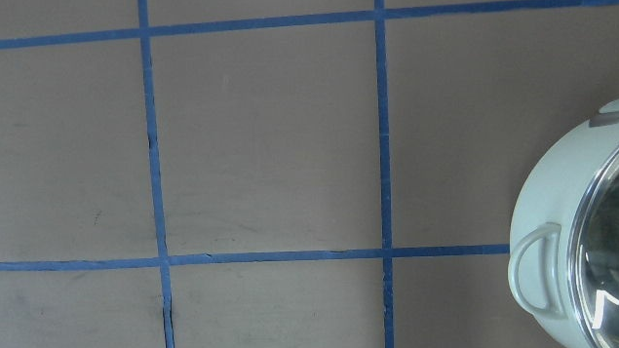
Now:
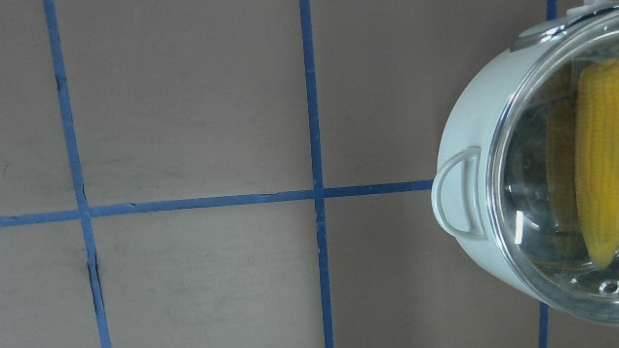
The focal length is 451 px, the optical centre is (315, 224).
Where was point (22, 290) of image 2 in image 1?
[102, 330]
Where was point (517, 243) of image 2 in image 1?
[598, 325]
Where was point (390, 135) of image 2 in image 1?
[461, 199]
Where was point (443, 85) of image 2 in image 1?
[517, 151]
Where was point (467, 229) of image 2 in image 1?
[545, 306]
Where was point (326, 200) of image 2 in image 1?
[394, 259]
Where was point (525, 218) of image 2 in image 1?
[606, 293]
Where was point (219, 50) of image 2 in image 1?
[298, 114]
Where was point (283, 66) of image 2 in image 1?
[358, 130]
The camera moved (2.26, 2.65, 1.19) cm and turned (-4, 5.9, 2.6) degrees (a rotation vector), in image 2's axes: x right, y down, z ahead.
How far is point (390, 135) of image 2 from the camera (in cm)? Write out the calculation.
Same point in image 1: (461, 199)
Lens distortion: small
Corrected for the turn = (461, 199) rotated by (4, -5.9, -2.6) degrees = (410, 163)
Parallax in y = 163 - 135 = 28 px
Pixels from centre = 163 - 224 = -61 px
Depth = (focal length · move down - pixels from centre · move ahead) / parallax = (451 · 2.65 - (-61) · 1.19) / 28 = (1195.15 - (-72.59)) / 28 = 1267.74 / 28 = 45.3 cm
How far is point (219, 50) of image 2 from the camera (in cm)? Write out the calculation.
Same point in image 1: (298, 114)
Lens distortion: small
Corrected for the turn = (298, 114) rotated by (4, -5.9, -2.6) degrees = (244, 81)
Parallax in y = 81 - 50 = 31 px
Pixels from centre = 81 - 224 = -143 px
Depth = (focal length · move down - pixels from centre · move ahead) / parallax = (451 · 2.65 - (-143) · 1.19) / 31 = (1195.15 - (-170.17)) / 31 = 1365.32 / 31 = 44.0 cm
